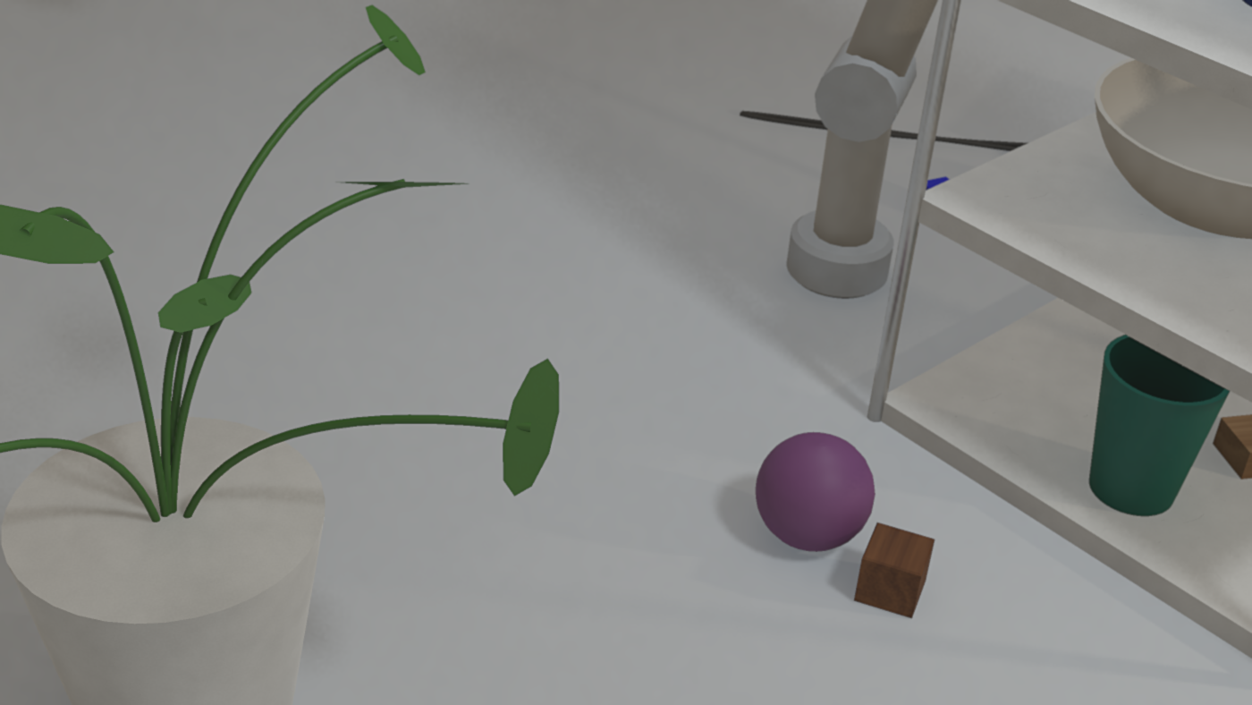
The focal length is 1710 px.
**Looking at this photo, what's the depth of the cup seen at column 1148, row 428 (centimeters)? Format: JSON**
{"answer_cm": 94.1}

**Looking at this photo, what's the depth of the ball seen at column 815, row 491 (centimeters)? Format: JSON**
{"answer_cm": 92.3}

**Looking at this photo, what's the depth of the block seen at column 893, row 570 (centimeters)? Format: JSON**
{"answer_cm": 91.1}

